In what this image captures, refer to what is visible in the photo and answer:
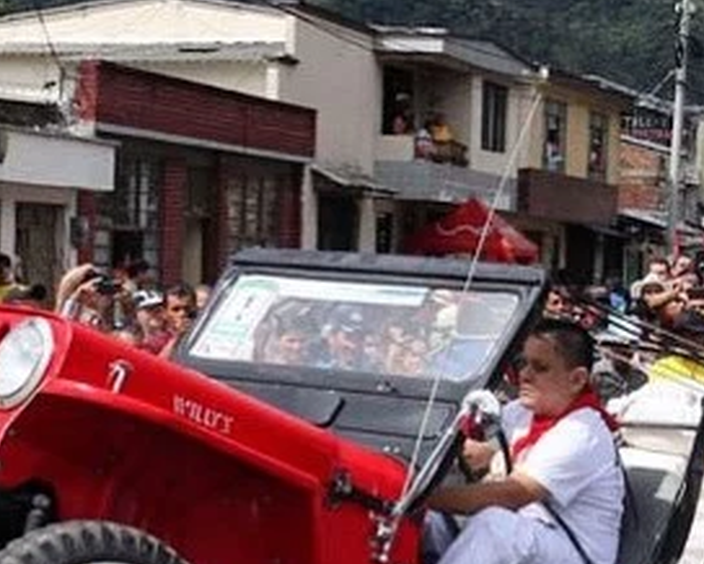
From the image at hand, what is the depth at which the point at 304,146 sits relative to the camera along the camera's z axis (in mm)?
39018

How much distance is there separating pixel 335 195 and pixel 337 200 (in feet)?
1.16

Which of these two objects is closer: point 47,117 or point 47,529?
point 47,529

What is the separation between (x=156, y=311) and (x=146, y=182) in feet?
62.5

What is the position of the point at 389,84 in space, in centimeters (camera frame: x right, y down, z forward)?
(72, -379, 4556)

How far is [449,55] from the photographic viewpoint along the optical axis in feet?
150

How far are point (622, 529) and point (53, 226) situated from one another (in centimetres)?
2393

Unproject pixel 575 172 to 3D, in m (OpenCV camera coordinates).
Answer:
(5.24, -2.57, 55.55)

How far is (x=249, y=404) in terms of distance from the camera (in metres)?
5.81

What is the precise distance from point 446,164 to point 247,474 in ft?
130

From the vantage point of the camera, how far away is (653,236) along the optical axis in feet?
203

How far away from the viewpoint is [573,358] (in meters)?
6.94

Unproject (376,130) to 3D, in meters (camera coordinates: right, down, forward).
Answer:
(0.46, -2.81, 44.15)

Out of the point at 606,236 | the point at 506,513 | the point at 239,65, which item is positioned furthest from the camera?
the point at 606,236

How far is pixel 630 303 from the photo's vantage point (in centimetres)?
1657

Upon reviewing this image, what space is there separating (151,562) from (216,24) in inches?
1448

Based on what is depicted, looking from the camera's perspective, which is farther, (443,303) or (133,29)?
(133,29)

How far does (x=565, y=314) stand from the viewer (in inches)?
285

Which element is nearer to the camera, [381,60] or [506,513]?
[506,513]

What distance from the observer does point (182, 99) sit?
34.4 meters

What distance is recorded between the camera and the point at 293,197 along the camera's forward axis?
132ft

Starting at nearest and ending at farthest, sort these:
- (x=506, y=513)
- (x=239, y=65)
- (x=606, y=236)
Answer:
(x=506, y=513)
(x=239, y=65)
(x=606, y=236)

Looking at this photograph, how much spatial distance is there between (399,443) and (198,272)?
2959 cm
